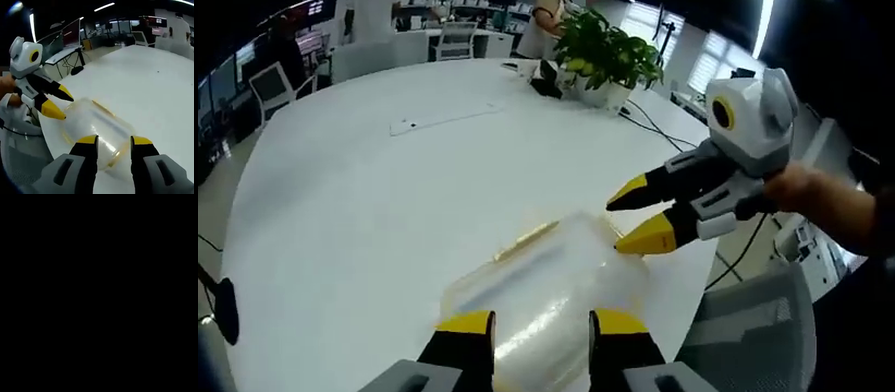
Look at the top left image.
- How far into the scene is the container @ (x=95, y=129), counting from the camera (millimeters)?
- About 234 mm
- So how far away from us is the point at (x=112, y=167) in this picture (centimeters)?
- About 14.7 cm
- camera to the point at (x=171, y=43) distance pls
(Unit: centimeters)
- About 52.3 cm
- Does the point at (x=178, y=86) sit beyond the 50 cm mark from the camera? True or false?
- False
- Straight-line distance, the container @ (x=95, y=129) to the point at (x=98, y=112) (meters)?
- About 0.062 m
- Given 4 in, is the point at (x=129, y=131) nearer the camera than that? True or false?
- False
